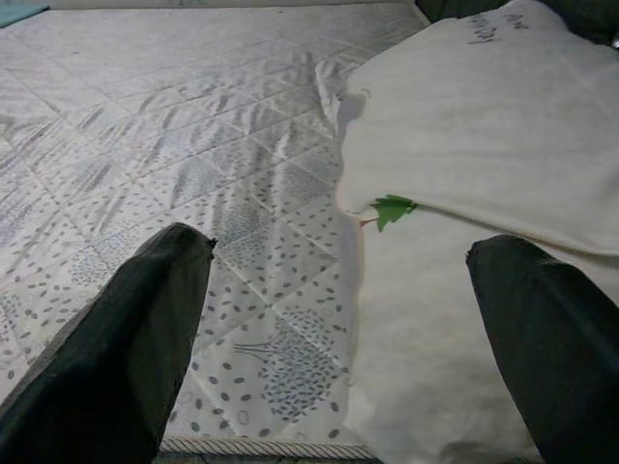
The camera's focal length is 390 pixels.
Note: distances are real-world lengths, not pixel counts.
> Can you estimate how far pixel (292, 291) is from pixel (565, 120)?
around 26.7 cm
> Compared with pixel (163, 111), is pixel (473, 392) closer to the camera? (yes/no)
yes
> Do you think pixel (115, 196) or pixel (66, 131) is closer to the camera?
pixel (115, 196)
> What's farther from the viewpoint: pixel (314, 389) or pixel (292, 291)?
pixel (292, 291)
